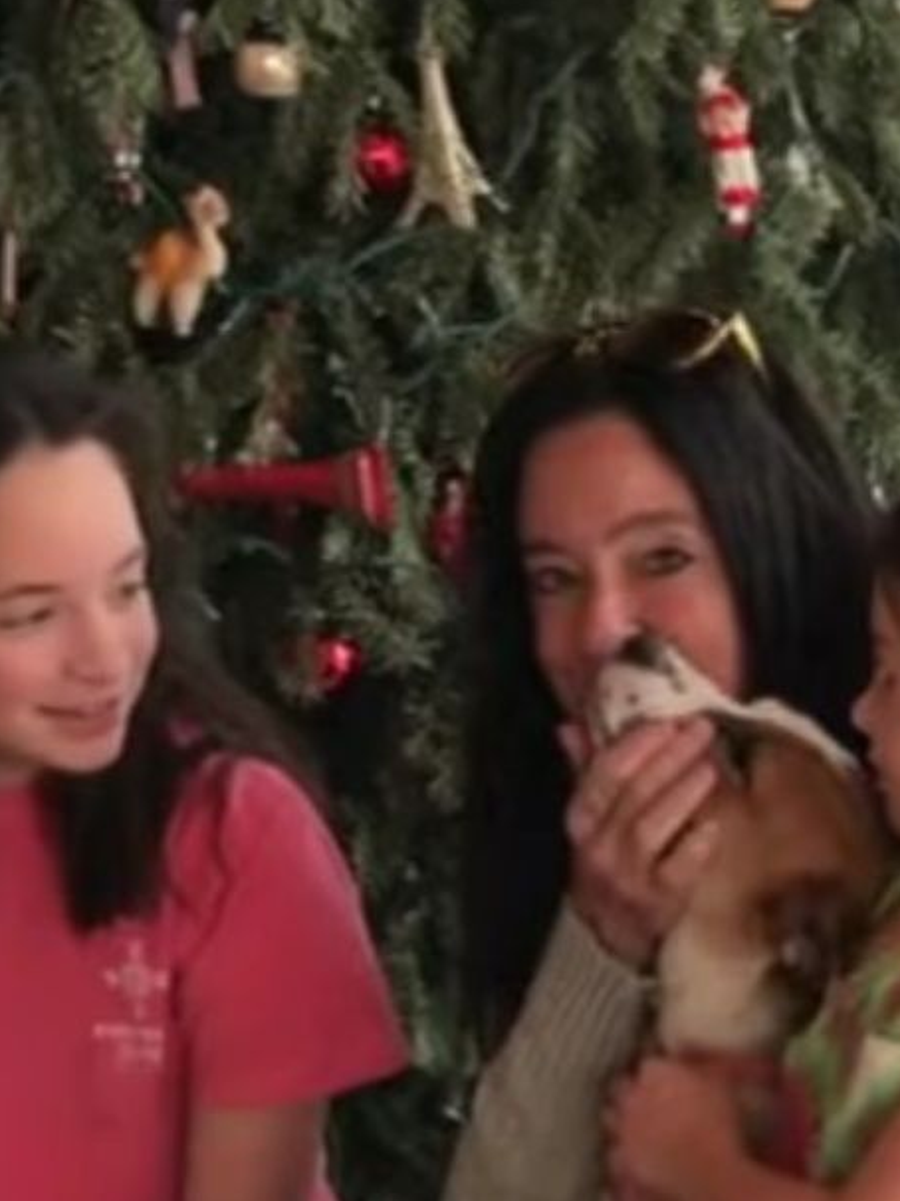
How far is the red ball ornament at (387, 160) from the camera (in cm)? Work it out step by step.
Endpoints: (383, 123), (383, 197)
Real size ≈ 5.5 cm
Size in the image = 197 - 123 = 74 px
Focal length ≈ 3290 px
Depth = focal length · real size / size in the image = 3290 · 5.5 / 74 = 244.5 cm
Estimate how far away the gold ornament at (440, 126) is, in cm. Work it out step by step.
Endpoints: (428, 38), (411, 224)
Real size ≈ 14.0 cm
Size in the image = √((428 - 411)² + (224 - 38)²) = 187 px
Depth = focal length · real size / size in the image = 3290 · 14.0 / 187 = 246.3 cm
